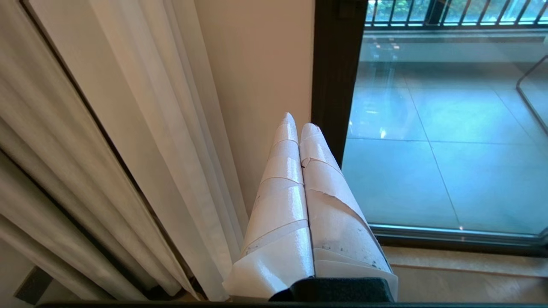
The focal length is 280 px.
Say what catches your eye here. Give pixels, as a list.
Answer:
- thicker drape (39, 180)
- curtains (171, 128)

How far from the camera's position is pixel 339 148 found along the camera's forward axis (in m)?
0.857
